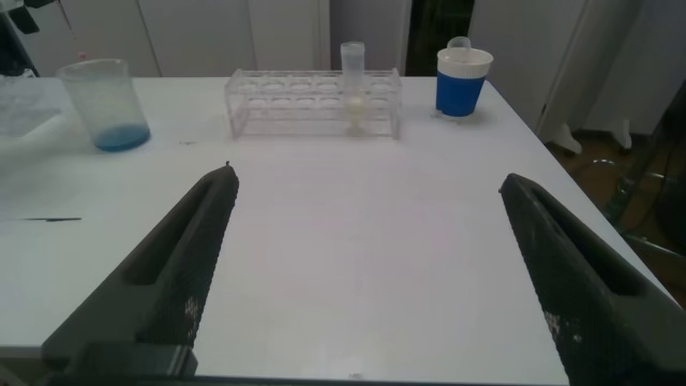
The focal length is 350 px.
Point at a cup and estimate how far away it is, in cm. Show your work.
Pixel: (465, 62)
Edge pixels: (437, 69), (481, 86)
Size in pixels = √((481 − 437)² + (86 − 69)²) = 47 px
True size ≈ 6.8 cm
Depth = focal length × true size ÷ size in pixels = 350 × 6.8 ÷ 47 = 50.6 cm
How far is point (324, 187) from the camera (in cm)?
40.7
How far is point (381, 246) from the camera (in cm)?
33.5
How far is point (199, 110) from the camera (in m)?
0.573
